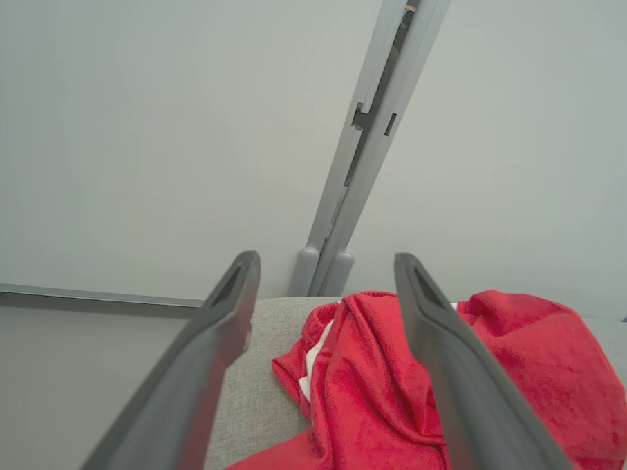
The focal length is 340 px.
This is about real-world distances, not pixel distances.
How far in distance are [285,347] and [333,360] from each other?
10.6cm

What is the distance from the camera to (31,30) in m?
0.371

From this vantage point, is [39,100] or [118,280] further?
[118,280]

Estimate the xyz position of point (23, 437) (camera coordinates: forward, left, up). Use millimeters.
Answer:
(454, 408, -286)

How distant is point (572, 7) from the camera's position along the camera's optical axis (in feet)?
1.492

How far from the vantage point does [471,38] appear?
18.10 inches

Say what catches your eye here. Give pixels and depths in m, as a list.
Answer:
- clothing (370, 393): 0.182 m

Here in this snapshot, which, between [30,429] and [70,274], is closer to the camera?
[30,429]

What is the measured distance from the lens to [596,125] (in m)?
0.568

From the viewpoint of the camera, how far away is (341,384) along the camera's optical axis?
190 millimetres

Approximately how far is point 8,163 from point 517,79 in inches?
29.25

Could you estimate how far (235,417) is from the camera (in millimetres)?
241

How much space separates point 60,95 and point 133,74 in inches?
3.77

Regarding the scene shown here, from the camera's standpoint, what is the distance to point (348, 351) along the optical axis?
0.193 meters

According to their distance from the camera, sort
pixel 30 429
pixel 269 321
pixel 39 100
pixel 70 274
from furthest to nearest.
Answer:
pixel 70 274 > pixel 30 429 > pixel 39 100 > pixel 269 321

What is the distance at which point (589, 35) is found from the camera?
48.0cm

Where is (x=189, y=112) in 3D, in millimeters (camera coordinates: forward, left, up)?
(455, 167, 166)

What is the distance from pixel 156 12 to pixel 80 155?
0.715 feet
